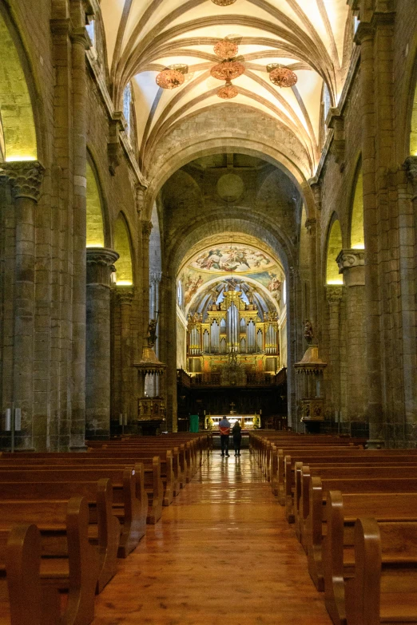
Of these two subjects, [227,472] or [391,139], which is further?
[227,472]

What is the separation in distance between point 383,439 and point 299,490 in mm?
6852

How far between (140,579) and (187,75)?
74.9 feet

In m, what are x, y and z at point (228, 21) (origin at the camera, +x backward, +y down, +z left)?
(-21.66, -8.97, -0.60)

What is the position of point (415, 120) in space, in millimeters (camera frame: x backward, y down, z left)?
(-13023, -3564, -3822)

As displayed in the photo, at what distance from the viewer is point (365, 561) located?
107 inches

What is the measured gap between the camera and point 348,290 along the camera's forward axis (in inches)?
784

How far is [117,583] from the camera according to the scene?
16.2ft

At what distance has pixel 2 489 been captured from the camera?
211 inches

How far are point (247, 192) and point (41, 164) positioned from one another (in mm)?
22822

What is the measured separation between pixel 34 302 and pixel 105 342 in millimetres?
6834

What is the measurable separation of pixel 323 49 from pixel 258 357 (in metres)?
32.9

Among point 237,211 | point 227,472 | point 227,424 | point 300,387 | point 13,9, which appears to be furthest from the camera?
point 237,211

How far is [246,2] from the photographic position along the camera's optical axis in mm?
20750

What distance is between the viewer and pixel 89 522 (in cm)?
554

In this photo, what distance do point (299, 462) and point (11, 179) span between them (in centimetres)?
849

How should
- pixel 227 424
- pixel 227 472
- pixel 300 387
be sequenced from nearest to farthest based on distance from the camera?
pixel 227 472, pixel 227 424, pixel 300 387

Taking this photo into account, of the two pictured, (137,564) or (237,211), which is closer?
(137,564)

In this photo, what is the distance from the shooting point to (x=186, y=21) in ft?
70.6

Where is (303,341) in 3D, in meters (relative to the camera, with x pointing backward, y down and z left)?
(-30.36, 1.24, -4.12)

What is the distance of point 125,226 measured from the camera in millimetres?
23859

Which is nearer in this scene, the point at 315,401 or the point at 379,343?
the point at 379,343

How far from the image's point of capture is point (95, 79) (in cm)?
1778
